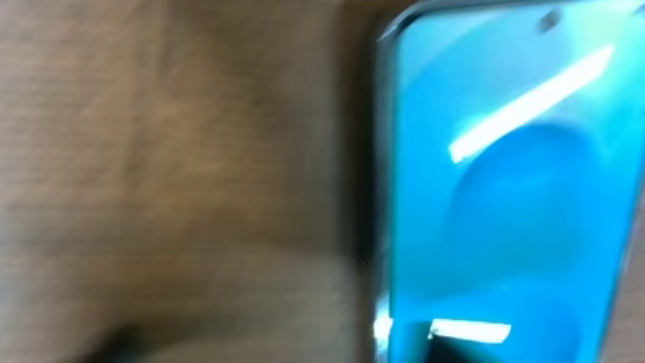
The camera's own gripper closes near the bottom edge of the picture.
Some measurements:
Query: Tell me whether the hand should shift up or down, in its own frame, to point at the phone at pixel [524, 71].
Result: up
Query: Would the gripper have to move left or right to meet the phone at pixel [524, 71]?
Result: right
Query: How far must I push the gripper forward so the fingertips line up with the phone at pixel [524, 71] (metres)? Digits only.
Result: 0.025
